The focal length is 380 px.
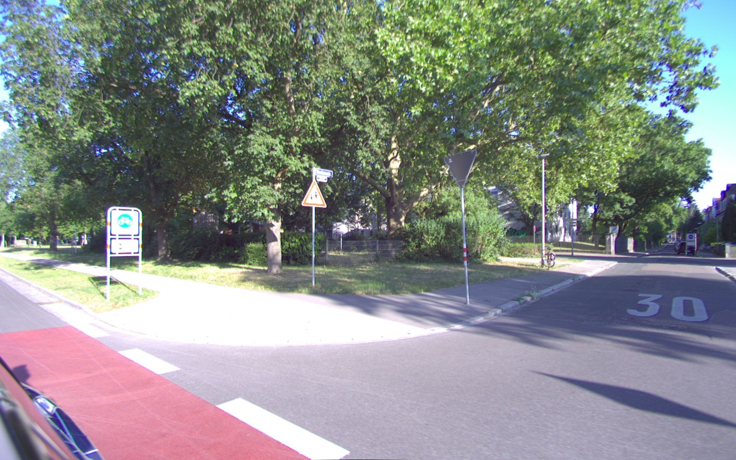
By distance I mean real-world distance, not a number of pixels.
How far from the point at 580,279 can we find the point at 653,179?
39614 millimetres

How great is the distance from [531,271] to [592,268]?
5446mm

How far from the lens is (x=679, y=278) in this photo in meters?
14.5

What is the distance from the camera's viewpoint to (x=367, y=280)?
1146 centimetres

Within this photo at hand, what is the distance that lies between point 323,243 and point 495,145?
864cm

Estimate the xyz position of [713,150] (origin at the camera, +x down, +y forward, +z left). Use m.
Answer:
(-7.98, 39.84, -36.56)

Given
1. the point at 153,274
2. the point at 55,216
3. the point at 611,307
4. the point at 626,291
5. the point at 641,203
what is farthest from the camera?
the point at 641,203

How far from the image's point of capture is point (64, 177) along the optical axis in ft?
78.2

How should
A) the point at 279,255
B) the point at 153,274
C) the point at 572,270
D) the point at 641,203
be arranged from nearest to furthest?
the point at 279,255, the point at 153,274, the point at 572,270, the point at 641,203

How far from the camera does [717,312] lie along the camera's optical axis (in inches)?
307

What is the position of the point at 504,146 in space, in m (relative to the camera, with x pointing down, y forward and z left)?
(-3.73, 17.75, -6.62)

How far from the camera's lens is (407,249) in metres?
19.3

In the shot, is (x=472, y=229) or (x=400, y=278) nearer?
(x=400, y=278)

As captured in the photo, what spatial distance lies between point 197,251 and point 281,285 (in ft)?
36.8

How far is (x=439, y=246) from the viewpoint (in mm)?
19400

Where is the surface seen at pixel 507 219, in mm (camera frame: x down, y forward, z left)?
(-444, 18897, -7162)

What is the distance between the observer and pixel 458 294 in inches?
397

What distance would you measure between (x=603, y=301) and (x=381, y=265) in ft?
30.2

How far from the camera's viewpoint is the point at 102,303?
8.95m

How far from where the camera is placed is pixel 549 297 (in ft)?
33.9

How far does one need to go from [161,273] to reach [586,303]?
1521 cm

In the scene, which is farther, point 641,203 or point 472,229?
point 641,203

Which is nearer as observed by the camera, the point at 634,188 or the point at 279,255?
the point at 279,255
